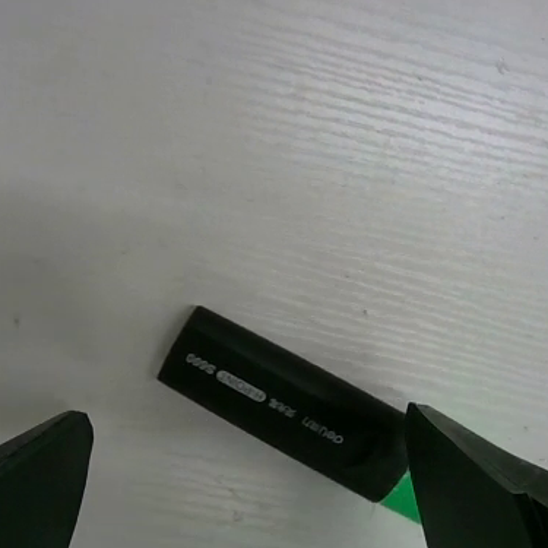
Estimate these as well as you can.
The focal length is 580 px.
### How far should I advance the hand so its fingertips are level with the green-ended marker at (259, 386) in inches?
0.4 in

